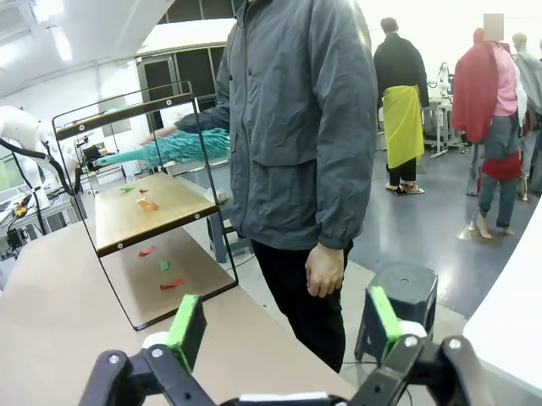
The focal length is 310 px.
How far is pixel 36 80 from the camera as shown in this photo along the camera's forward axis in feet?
13.881

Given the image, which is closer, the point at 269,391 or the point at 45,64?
the point at 269,391

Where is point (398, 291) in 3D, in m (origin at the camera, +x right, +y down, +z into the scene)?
(0.491, 0.316, 1.081)

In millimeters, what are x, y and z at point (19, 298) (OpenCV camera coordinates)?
(-664, 233, 578)

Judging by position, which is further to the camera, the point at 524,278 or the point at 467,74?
the point at 467,74

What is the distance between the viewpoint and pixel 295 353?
0.381m

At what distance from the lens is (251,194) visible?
2.368 feet

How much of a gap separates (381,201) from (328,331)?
90.31 inches

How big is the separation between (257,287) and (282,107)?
1.588 metres

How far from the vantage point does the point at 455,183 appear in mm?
2912

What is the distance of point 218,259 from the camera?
7.761 ft

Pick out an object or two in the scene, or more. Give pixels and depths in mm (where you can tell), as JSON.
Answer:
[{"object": "shelf", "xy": [140, 212], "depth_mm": 516}, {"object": "black stool", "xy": [398, 296], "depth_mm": 1053}, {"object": "duster", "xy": [174, 146]}]

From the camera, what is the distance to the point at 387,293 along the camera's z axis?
42.51 inches

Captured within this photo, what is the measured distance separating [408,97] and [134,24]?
399.1 centimetres

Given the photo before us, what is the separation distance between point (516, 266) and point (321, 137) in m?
0.446

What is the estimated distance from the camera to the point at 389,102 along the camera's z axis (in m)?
2.604

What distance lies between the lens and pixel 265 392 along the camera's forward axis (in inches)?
12.82

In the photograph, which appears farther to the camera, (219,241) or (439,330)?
(219,241)
